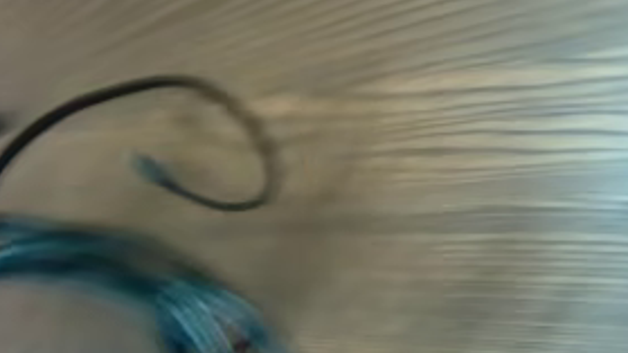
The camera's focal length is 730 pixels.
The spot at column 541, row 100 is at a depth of 34.9 cm.
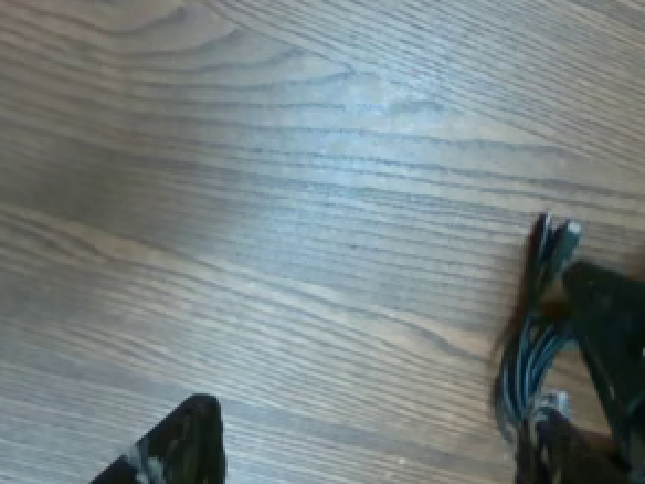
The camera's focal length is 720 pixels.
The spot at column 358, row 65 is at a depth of 38.6 cm.
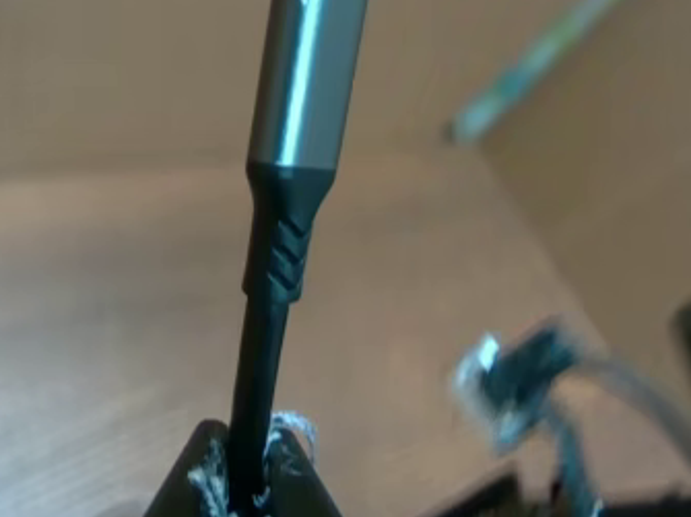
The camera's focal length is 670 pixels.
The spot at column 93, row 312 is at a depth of 60.4 cm.
